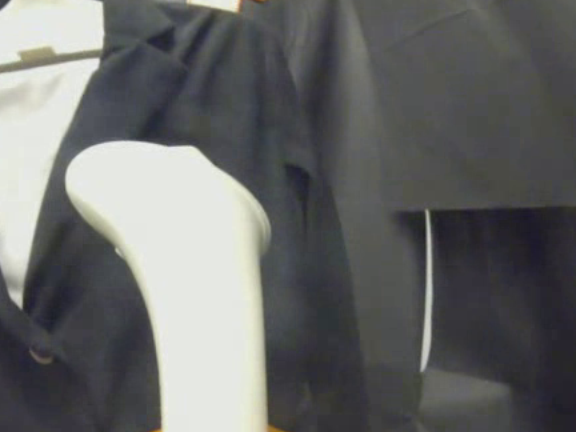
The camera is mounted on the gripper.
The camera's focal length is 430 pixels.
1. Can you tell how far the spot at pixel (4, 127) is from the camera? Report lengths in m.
0.258 metres, roughly.
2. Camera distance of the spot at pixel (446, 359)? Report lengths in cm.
Roughly 83.0 centimetres.
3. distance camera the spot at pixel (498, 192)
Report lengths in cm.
59.5 centimetres or so.
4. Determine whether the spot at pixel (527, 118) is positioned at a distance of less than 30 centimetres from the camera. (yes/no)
no
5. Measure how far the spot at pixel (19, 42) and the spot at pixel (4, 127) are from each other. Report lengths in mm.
~97 millimetres
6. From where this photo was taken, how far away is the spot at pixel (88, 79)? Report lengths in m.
Roughly 0.269 metres.
